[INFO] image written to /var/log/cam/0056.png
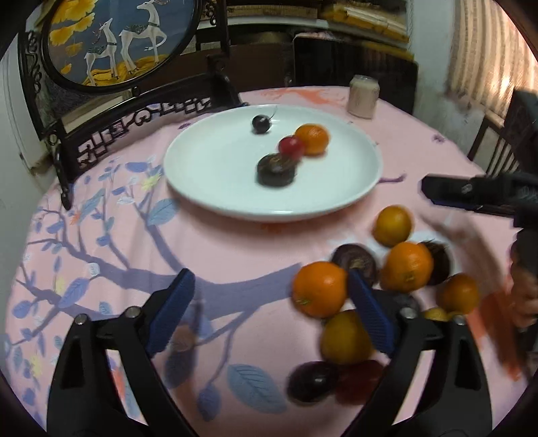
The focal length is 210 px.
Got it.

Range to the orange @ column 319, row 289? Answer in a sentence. It's roughly 11.1 centimetres from the lens.
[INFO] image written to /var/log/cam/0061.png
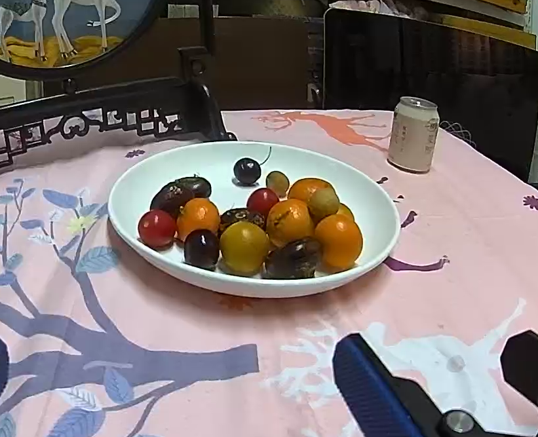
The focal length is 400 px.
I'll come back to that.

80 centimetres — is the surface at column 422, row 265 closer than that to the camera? yes
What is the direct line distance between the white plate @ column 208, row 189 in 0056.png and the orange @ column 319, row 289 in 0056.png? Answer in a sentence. I'd say 15.0 centimetres.
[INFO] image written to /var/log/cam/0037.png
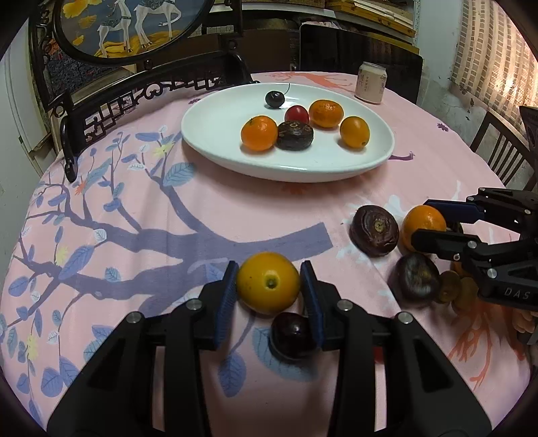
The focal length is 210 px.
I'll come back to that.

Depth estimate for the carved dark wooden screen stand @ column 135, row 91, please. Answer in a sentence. It's 26.0 centimetres away.
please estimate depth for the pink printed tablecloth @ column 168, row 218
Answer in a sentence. Its depth is about 15.3 centimetres.
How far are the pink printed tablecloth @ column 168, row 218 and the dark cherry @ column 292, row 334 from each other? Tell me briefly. Looks like 12.6 centimetres.
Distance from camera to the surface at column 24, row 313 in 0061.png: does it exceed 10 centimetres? yes
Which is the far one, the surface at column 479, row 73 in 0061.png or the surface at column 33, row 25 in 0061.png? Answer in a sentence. The surface at column 479, row 73 in 0061.png, it's more distant.
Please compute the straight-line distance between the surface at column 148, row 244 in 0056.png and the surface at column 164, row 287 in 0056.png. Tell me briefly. ~4.9 centimetres
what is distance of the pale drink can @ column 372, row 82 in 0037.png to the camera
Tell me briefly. Estimated at 32.9 centimetres.
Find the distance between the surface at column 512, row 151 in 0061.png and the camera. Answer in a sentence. The surface at column 512, row 151 in 0061.png sits about 136.8 centimetres away.
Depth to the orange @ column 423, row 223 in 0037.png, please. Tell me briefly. Approximately 12.1 centimetres.
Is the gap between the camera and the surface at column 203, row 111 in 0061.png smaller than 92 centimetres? yes
